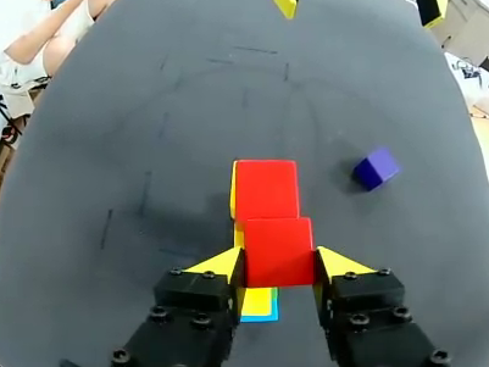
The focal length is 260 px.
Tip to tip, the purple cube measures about 0.04 m.
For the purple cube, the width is 0.03 m.
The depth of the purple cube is 0.25 m.
